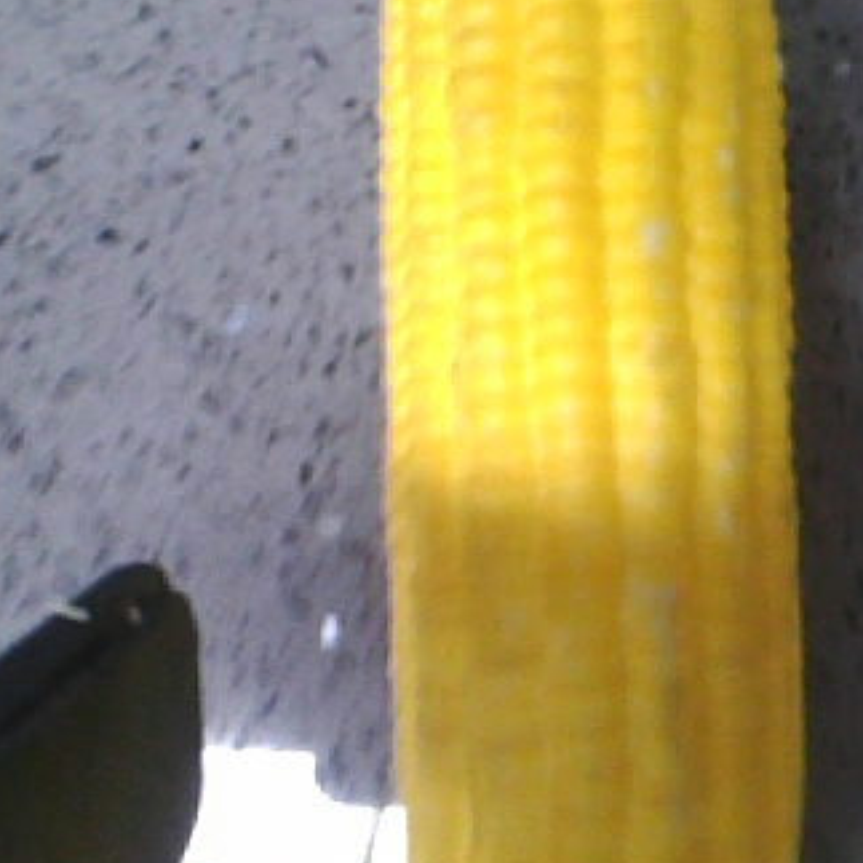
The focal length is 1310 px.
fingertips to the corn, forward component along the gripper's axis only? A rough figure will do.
2 centimetres ahead.
